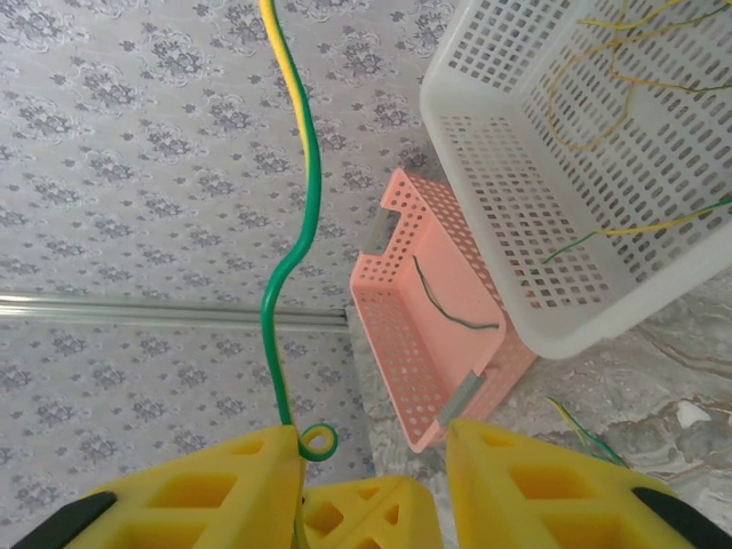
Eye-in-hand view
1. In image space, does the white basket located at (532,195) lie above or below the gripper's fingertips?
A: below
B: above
B
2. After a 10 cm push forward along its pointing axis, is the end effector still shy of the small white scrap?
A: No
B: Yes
B
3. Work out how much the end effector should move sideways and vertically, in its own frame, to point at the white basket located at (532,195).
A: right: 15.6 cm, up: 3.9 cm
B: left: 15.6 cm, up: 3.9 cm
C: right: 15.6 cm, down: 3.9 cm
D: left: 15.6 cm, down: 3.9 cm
C
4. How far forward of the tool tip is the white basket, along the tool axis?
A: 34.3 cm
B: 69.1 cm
A
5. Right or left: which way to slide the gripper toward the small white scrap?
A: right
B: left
A
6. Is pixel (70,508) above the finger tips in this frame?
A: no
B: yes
A
